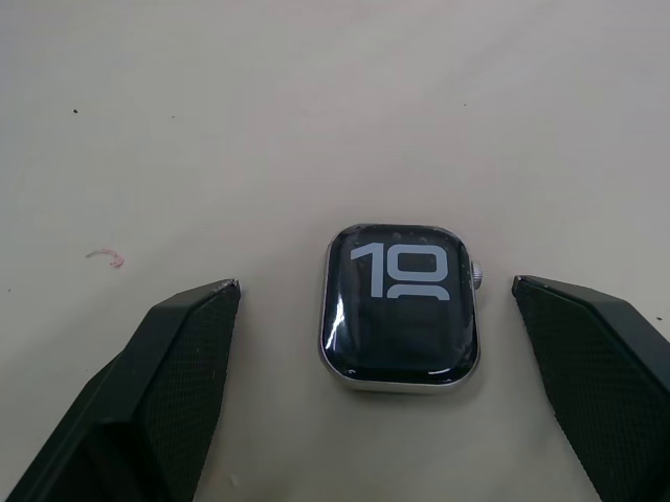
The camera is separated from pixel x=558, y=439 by 9 cm.
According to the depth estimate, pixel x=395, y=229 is 10 cm from the camera.
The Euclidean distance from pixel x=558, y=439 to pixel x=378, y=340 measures 4 cm.
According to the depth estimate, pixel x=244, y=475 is 8 cm from the camera.
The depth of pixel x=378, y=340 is 8 cm.
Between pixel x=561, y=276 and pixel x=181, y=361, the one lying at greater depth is pixel x=561, y=276.
